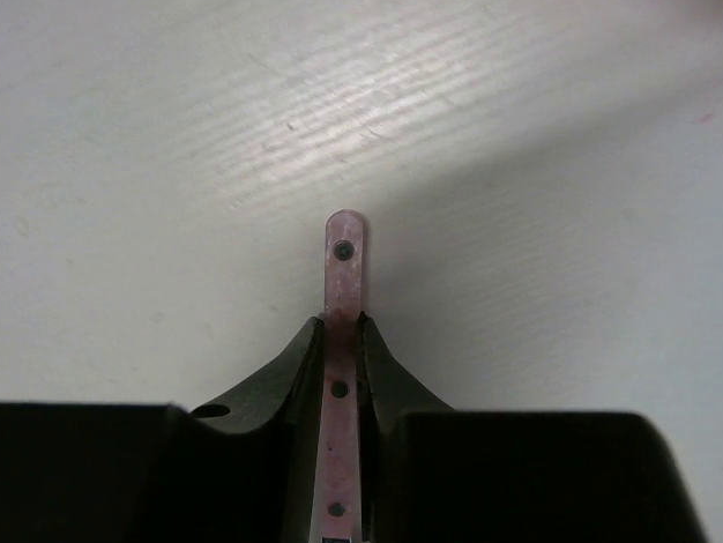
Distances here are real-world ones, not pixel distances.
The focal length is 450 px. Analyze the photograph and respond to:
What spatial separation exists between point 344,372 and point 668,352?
0.343 ft

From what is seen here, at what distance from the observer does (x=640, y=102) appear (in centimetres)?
13.1

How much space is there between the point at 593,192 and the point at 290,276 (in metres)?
0.097

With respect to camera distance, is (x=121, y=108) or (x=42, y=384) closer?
(x=121, y=108)

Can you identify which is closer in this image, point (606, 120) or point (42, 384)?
point (606, 120)

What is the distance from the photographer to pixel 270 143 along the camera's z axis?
141 mm

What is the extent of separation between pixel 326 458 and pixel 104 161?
12.4 centimetres

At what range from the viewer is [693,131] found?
0.131 m

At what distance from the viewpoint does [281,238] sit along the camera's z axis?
5.75 inches

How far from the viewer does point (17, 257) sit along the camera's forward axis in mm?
154

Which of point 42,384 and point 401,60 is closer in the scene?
point 401,60

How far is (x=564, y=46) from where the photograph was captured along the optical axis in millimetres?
129

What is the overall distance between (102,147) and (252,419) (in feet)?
0.389

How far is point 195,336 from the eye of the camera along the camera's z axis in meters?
0.155

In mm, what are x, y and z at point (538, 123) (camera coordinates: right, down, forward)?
(52, -44, 134)

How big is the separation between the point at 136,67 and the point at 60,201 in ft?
0.168

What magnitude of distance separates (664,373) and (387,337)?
0.298 feet

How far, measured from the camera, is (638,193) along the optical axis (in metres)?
0.135

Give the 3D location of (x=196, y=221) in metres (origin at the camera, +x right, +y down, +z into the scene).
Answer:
(-0.054, -0.016, 0.147)

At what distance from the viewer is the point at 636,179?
0.135 metres

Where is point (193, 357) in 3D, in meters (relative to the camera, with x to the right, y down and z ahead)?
(-0.058, 0.030, 0.156)
